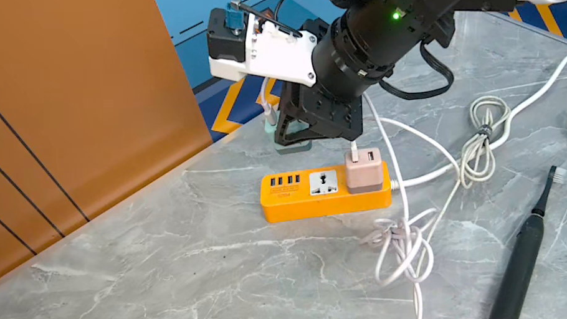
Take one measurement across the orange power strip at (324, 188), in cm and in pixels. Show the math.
Actual span ≈ 5.5 cm
Edges: (322, 168), (328, 215)
Span in pixels = sqrt((328 - 322)^2 + (215 - 168)^2) = 47 px
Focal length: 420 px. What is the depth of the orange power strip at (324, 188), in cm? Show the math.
Depth = focal length * actual span / span in pixels = 420 * 5.5 / 47 = 49.1 cm
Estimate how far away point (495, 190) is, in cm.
51.3
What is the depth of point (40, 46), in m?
0.445
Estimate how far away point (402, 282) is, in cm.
45.1
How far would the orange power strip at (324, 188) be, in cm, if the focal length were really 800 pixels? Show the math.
Depth = focal length * actual span / span in pixels = 800 * 5.5 / 47 = 93.6 cm
